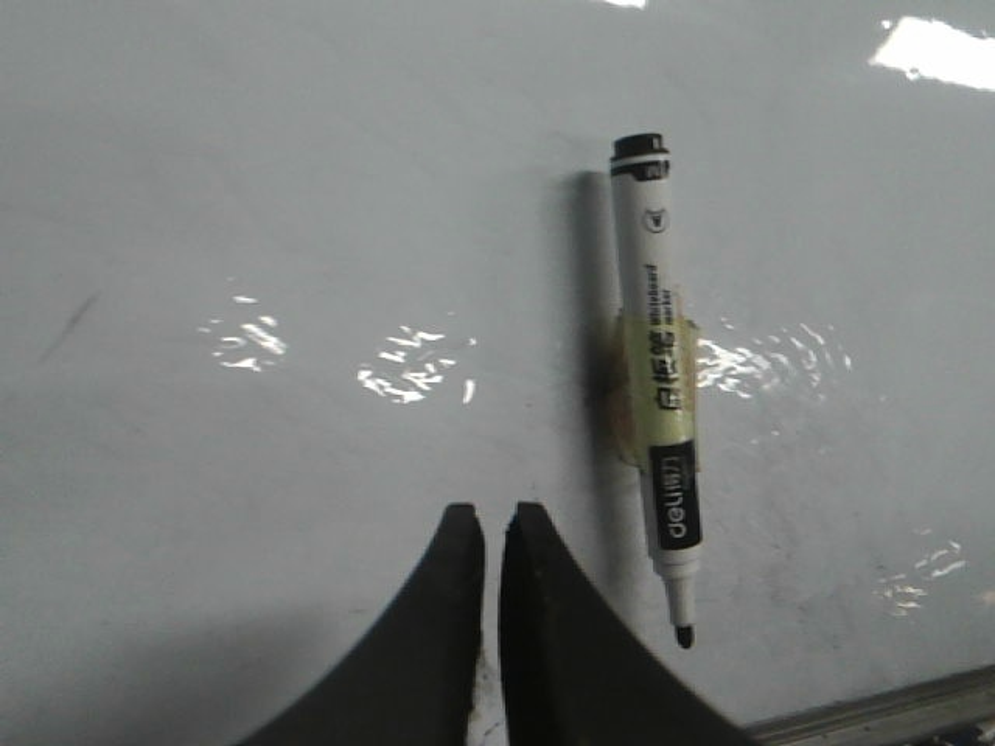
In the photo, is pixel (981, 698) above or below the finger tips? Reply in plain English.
Pixel (981, 698) appears below the finger tips in the photo.
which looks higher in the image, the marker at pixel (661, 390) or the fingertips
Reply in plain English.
In the image, the marker at pixel (661, 390) appears higher than the fingertips.
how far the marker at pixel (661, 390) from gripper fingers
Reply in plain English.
Close to 3.6 inches.
